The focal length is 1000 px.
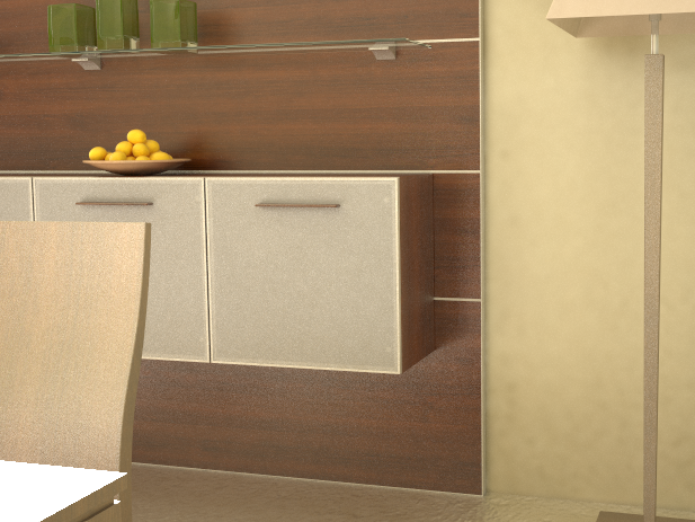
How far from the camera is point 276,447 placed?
3.46 metres

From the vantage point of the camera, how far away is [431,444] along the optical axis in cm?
325

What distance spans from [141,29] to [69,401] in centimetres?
218

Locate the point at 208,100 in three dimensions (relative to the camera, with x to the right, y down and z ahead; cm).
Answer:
(-46, -54, 340)

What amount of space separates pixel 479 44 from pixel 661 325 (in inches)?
40.3

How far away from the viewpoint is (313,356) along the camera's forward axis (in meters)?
2.99

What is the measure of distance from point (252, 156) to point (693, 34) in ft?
4.79

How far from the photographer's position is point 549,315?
3.10m

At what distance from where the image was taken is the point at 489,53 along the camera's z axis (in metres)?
3.07

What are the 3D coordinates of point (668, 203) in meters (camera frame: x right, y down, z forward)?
(0.96, -0.17, 2.92)

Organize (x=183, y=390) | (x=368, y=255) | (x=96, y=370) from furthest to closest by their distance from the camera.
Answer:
(x=183, y=390), (x=368, y=255), (x=96, y=370)

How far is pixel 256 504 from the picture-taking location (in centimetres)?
322

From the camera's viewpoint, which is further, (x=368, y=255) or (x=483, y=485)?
(x=483, y=485)

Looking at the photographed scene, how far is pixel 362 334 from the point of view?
2920 mm

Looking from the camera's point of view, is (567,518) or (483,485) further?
(483,485)

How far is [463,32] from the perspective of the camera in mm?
3051

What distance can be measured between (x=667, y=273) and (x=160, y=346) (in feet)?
5.17

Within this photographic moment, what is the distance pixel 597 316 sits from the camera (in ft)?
9.97

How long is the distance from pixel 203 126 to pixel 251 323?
77 centimetres

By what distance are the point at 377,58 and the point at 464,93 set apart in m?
0.30

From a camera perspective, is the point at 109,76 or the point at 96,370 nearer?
the point at 96,370

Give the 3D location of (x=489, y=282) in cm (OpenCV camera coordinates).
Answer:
(45, 7, 316)

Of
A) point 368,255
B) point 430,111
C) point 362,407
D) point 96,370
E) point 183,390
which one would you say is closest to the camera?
point 96,370
